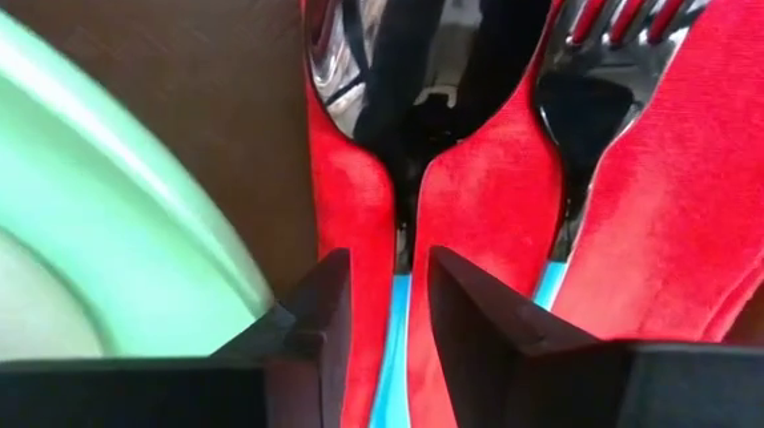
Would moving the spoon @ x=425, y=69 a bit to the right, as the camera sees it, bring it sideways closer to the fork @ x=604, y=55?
yes
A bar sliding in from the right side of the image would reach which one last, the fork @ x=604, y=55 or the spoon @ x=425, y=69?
the spoon
